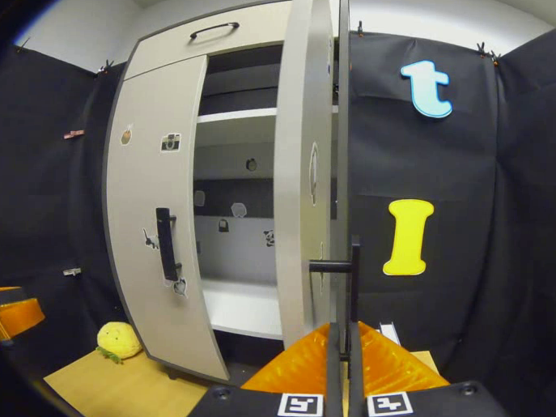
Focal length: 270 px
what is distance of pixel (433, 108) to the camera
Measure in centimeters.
61.0

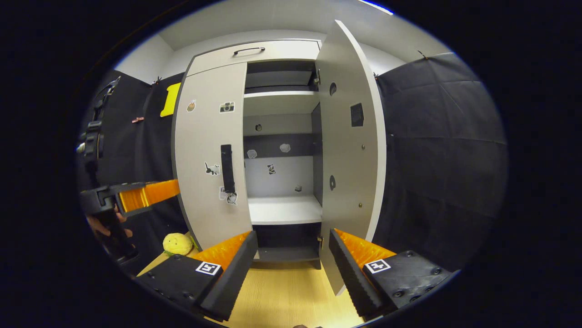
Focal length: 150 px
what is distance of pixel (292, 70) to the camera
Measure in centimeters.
45.8

